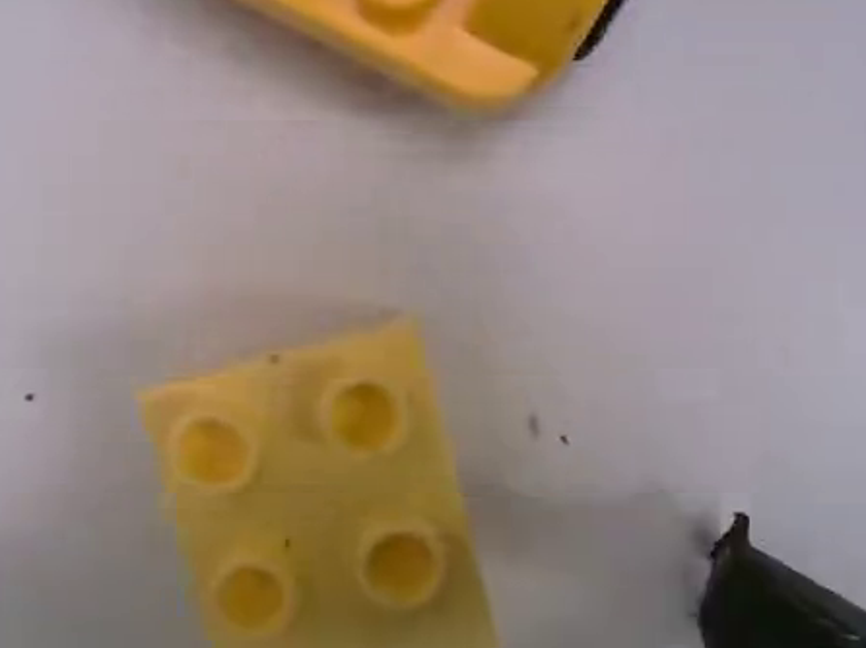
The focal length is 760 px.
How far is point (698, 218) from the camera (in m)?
0.10
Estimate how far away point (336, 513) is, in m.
0.08
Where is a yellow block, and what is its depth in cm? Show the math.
Pixel: (313, 495)
Opposite edges: (189, 563), (459, 494)
Apparent size = √((459 − 189)² + (563 − 494)²) = 279 px
Real size ≈ 3.1 cm
Distance = focal length × real size / apparent size = 760 × 3.1 / 279 = 8.4 cm
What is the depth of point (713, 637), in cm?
9.3
